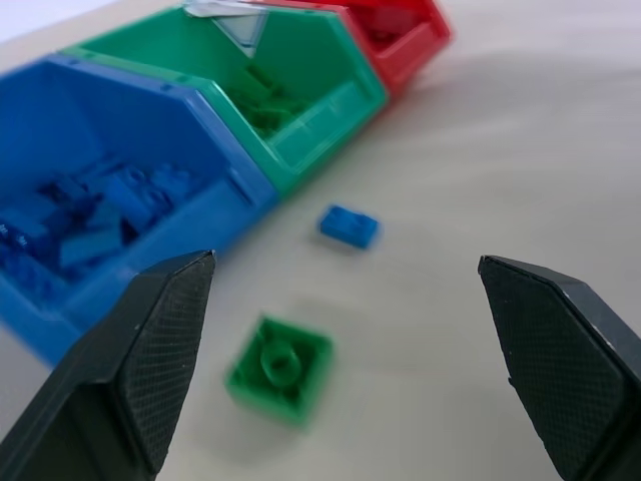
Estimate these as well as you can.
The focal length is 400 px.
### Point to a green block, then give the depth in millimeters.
x=281, y=367, 153 millimeters

